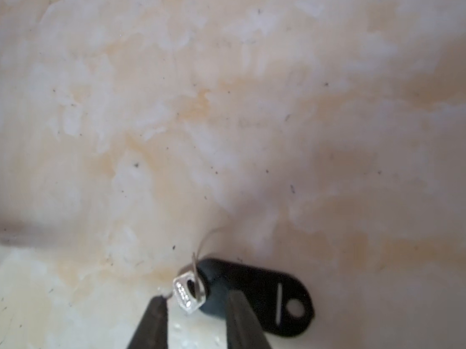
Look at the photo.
Relative to the keys seen at (187, 294), tell me if the black tag seen at (266, 287) is right or left in the image.
right

Would the fingertips move past the keys seen at (187, 294) with the gripper advancing 1 cm?
nope

